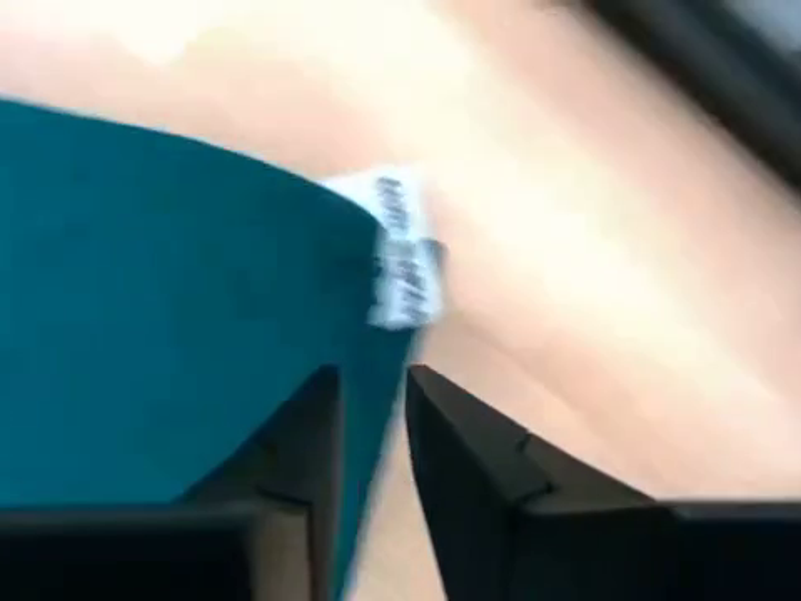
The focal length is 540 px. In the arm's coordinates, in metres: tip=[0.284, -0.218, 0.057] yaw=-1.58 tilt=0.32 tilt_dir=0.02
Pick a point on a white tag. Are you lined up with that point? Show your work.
White tag: at (381, 189)
Going straight down, the gripper lands at: (364, 346)
Gap right in the picture: about 0.006 m
Gap up in the picture: about 0.051 m
Picture right, in the arm's axes = (cos(yaw), sin(yaw)) = (cos(-1.58), sin(-1.58)) = (-0.009, -1.000)
Picture up, in the arm's axes = (-sin(yaw), cos(yaw)) = (1.000, -0.009)
Move = gap right * picture right + gap up * picture up = 0.006 * (-0.009, -1.000) + 0.051 * (1.000, -0.009) = (0.051, -0.006) m
New position = tip + move = (0.284, -0.218) + (0.051, -0.006) = (0.335, -0.224) m
Length of the move = sqrt(0.051^2 + (-0.006)^2) = 0.051 m
Lined up (within 0.02 m)? 0.051 >= 0.02, so no
